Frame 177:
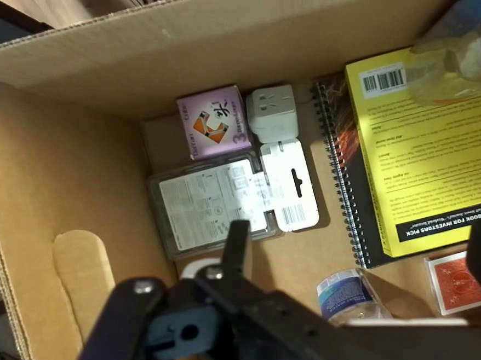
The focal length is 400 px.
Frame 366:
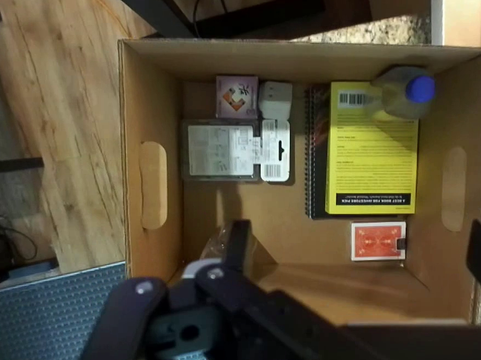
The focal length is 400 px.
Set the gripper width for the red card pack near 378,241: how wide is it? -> 7 centimeters
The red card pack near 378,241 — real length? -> 9 centimeters
